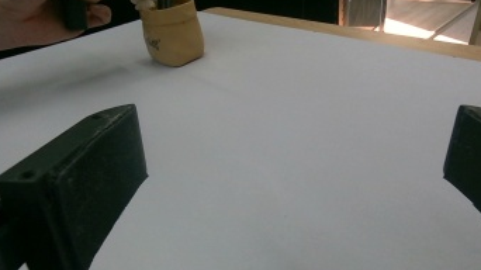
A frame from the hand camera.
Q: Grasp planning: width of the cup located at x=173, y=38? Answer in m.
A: 0.076
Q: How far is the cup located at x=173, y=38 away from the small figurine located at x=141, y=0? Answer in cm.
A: 6.4
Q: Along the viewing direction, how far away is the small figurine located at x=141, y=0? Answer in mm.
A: 390
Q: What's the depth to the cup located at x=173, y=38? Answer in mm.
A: 392
